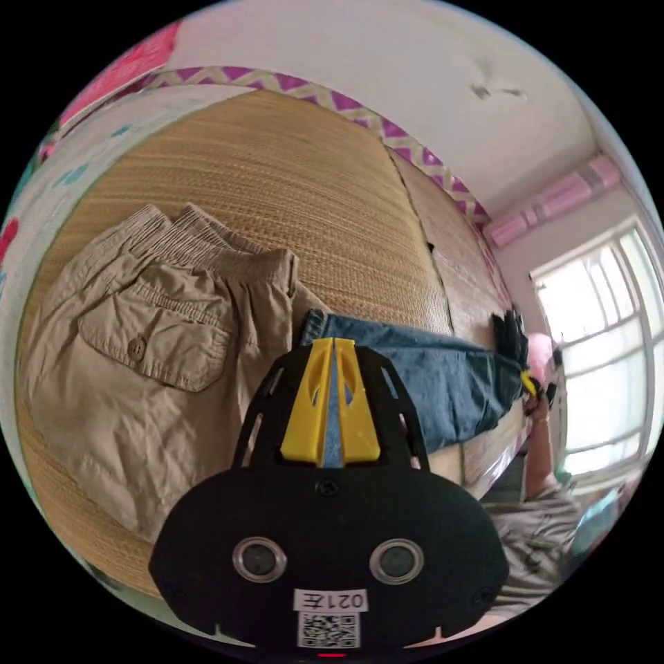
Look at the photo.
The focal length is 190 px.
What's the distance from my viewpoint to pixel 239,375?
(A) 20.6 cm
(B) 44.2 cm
A
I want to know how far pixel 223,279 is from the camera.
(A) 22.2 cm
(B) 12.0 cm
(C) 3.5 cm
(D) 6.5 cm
A
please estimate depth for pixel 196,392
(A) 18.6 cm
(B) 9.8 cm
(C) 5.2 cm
A
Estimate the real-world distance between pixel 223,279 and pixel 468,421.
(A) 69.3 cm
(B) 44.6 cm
A
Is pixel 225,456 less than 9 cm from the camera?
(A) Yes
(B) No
B
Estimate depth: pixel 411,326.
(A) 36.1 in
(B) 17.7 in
B
